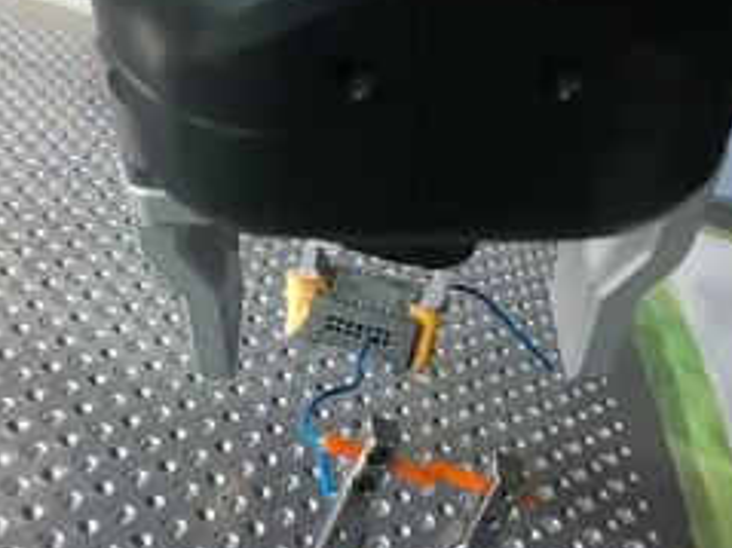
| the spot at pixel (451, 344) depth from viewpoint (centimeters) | 51.9 |
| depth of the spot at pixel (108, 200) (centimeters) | 53.0 |
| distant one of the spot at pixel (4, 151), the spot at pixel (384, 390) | spot at pixel (4, 151) |
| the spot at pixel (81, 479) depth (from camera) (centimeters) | 35.0 |
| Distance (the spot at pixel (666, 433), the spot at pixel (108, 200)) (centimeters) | 33.7 |
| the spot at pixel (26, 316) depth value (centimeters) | 41.9 |
